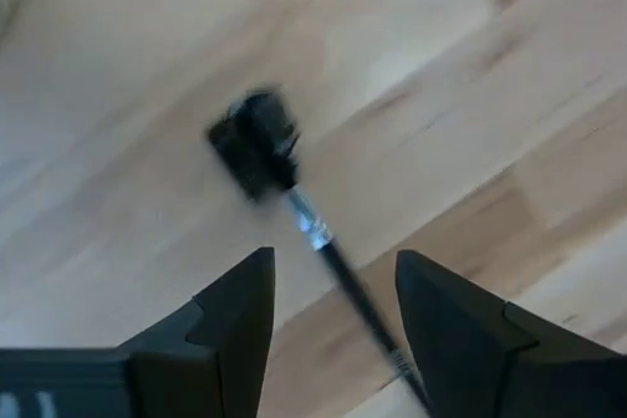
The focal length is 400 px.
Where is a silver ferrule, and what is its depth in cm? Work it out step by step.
Position in the image: (312, 227)
Endpoints: (288, 192), (325, 245)
Span in pixels = sqrt((325 - 288)**2 + (245 - 192)**2) = 65 px
True span ~ 2.1 cm
Depth = focal length * true span / span in pixels = 400 * 2.1 / 65 = 12.9 cm
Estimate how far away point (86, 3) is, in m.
0.106
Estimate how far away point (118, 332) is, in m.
0.127
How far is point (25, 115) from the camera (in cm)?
11.0
